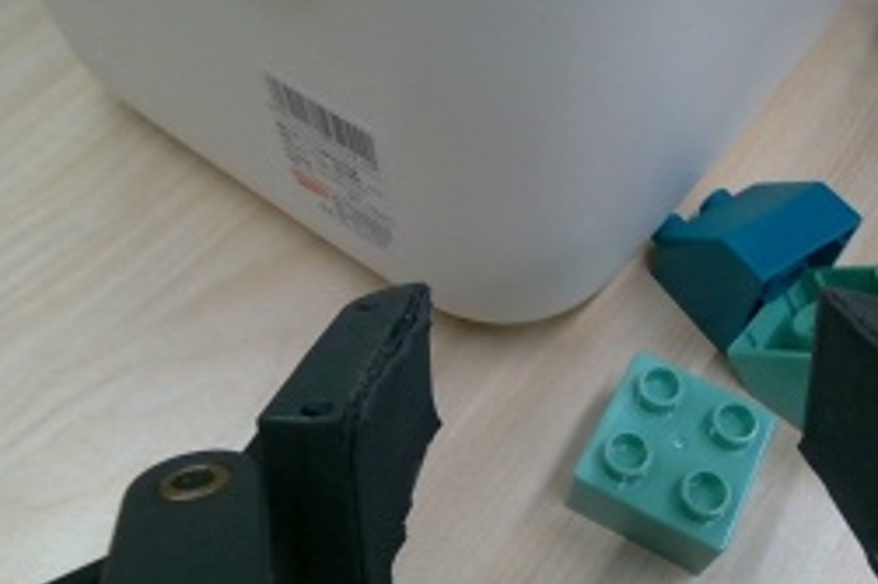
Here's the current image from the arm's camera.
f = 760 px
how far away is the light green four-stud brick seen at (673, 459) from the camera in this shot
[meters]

0.147 m

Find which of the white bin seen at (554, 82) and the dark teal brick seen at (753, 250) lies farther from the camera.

The dark teal brick

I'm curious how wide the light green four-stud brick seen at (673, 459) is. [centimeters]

3.2 cm

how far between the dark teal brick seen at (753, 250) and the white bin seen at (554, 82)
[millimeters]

71 mm

